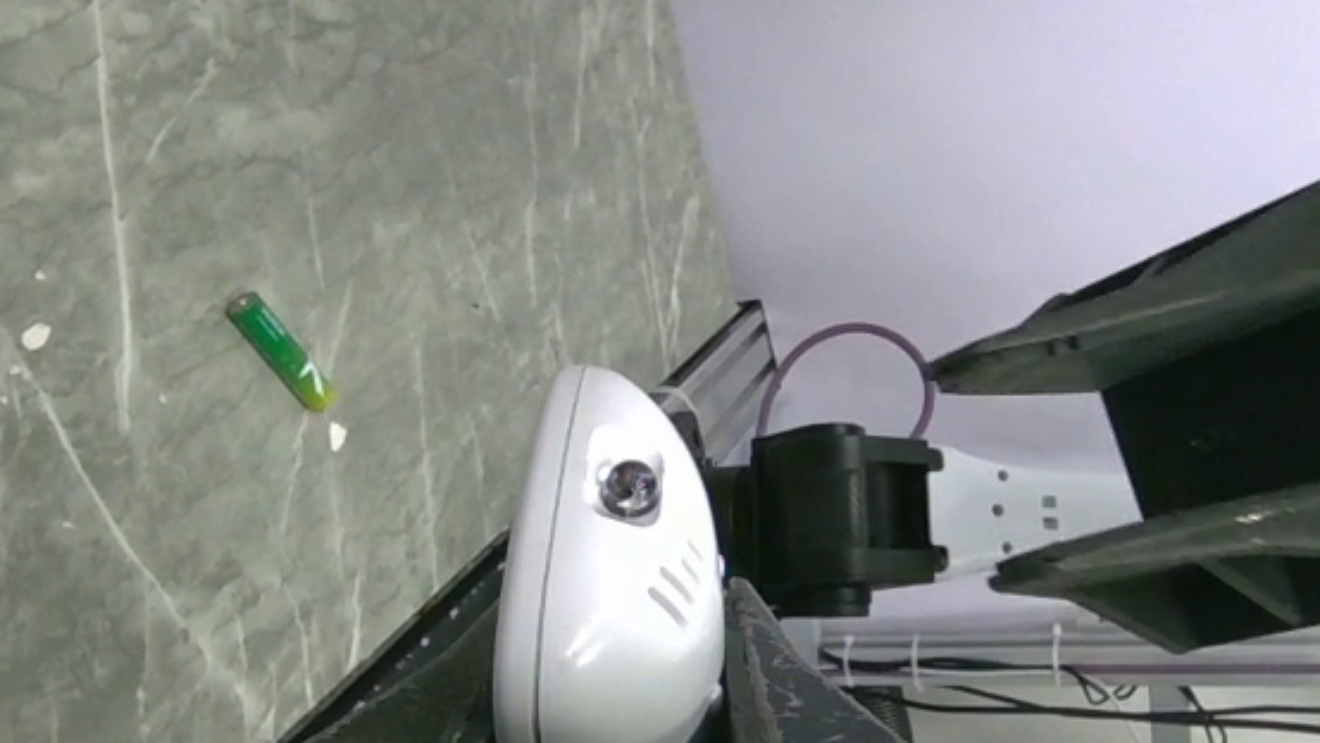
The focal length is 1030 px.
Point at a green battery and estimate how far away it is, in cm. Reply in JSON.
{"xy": [253, 317], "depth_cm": 30.7}
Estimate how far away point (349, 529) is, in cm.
34.8
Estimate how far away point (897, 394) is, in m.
0.765
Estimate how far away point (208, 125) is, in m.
0.307
